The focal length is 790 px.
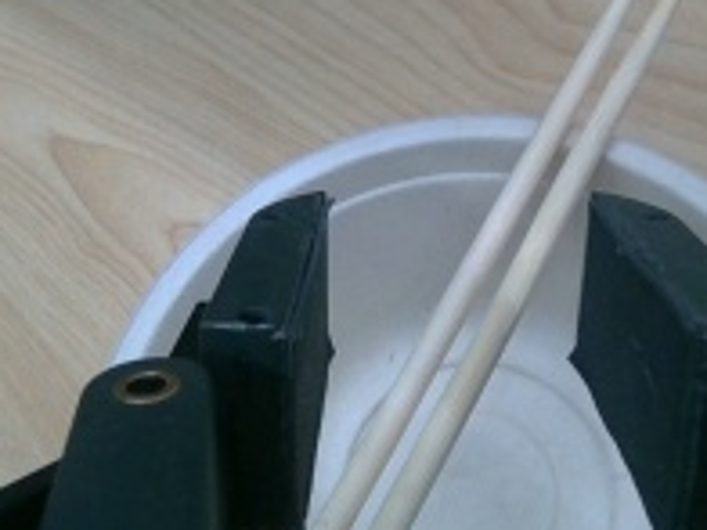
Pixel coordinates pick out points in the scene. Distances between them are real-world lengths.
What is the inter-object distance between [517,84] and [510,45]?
0.01 m

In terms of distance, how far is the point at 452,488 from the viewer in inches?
6.89

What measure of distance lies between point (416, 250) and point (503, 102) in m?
0.06

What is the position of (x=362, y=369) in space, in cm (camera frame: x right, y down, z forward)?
(0.3, 2.4, 18.7)

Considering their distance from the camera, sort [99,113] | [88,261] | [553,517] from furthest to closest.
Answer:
[99,113], [88,261], [553,517]

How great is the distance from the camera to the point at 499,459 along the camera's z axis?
0.577 ft

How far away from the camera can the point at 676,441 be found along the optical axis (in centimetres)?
7.6

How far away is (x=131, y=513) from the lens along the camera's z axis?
0.192 ft

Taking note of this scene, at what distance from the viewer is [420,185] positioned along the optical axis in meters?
0.17

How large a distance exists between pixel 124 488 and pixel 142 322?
3.66 inches

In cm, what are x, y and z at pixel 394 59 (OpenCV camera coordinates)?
(1.3, -6.2, 23.2)

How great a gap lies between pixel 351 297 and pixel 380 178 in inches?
1.20

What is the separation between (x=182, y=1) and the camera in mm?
263

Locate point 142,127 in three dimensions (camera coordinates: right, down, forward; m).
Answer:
(-0.064, -0.042, 0.240)

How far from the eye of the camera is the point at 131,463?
6.3cm

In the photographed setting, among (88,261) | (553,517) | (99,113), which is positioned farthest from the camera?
(99,113)

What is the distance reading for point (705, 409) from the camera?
0.239 ft

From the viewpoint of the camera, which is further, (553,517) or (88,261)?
(88,261)

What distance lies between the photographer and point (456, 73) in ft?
0.74

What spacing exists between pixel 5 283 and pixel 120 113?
0.06 metres

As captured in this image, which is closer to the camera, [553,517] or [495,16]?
[553,517]

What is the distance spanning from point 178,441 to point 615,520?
128mm

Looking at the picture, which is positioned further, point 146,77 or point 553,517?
point 146,77
